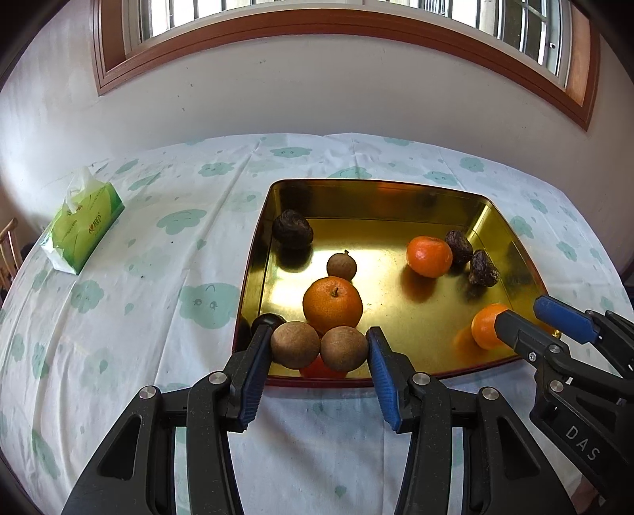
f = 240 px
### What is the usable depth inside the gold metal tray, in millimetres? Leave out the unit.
46

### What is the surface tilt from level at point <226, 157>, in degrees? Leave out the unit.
0

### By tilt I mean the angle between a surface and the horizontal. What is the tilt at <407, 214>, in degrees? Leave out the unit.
87

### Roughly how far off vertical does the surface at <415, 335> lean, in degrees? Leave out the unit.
90

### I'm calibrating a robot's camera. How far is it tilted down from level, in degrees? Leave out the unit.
49

